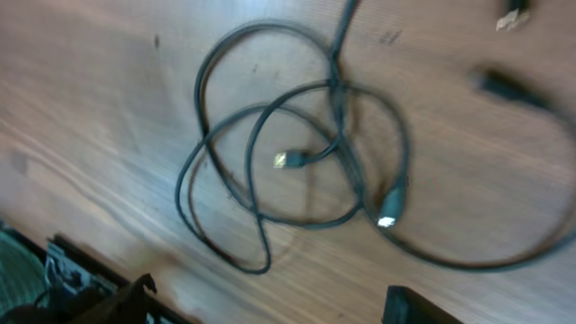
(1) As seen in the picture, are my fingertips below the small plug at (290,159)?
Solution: Yes.
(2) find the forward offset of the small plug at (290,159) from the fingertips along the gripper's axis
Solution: Close to 22 cm.
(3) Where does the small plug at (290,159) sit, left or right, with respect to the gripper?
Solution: Right, no doubt.
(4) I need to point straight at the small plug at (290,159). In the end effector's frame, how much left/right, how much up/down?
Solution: Shift 2 cm to the right and 4 cm down.
